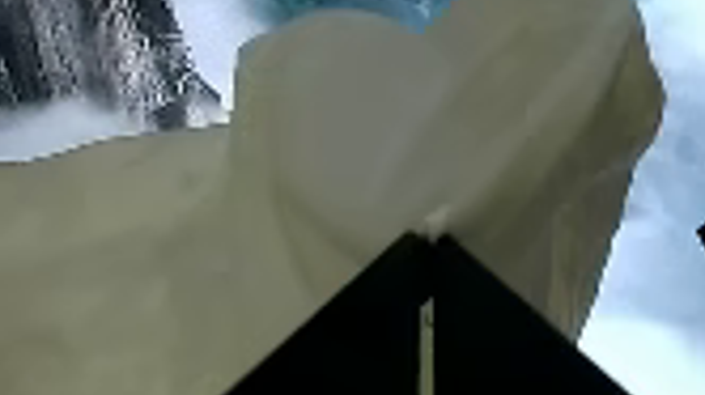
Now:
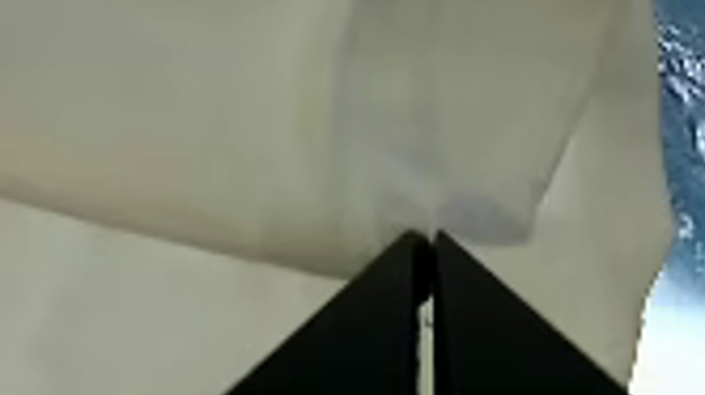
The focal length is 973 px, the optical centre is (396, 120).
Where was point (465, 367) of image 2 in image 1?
on the gripper
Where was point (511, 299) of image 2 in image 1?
on the gripper
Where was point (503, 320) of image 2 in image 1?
on the gripper
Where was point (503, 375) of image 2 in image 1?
on the gripper
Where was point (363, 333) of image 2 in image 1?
on the gripper
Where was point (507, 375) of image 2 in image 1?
on the gripper
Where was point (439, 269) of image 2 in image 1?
on the gripper
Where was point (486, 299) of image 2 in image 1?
on the gripper
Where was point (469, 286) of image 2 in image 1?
on the gripper
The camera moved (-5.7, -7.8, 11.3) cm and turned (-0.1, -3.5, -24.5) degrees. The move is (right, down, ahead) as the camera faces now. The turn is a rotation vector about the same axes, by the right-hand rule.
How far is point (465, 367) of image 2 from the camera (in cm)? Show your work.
In image 1: it moves with the camera, so can't triangulate
Depth ≈ 11.7 cm
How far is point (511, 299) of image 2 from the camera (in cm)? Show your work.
In image 1: it moves with the camera, so can't triangulate
Depth ≈ 13.7 cm
